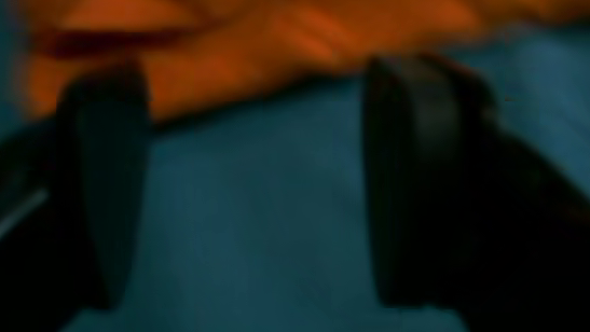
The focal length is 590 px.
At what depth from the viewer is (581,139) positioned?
0.676ft

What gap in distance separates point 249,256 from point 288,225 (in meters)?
0.02

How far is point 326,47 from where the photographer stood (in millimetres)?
195

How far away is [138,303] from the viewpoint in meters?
0.18

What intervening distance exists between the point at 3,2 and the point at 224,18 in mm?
79

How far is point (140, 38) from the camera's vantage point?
19.0 cm

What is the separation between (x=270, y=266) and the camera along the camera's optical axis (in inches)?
7.44

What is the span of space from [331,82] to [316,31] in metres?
0.02

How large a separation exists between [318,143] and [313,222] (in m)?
0.03

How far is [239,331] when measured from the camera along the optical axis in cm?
18.4

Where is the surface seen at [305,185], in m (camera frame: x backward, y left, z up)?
(-0.195, -0.003, -0.007)

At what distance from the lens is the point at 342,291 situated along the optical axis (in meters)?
0.19

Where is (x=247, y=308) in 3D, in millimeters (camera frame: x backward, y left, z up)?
(-186, 15, -45)

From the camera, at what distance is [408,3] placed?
200 millimetres

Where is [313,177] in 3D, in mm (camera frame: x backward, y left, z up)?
(-196, -6, -4)

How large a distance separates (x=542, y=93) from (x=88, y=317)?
0.557 ft

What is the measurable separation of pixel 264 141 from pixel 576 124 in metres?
0.11

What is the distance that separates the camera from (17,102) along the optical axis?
0.19m
